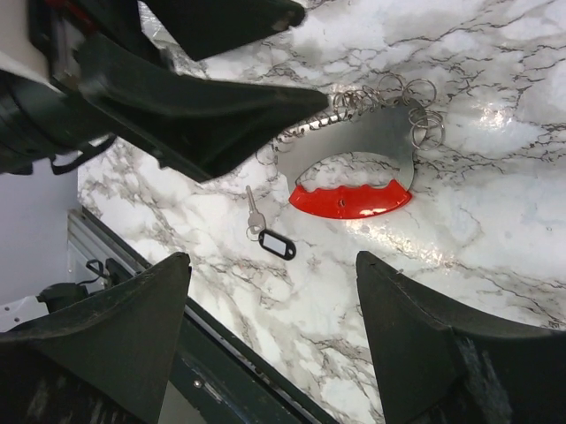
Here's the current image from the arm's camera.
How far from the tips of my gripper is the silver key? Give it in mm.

229

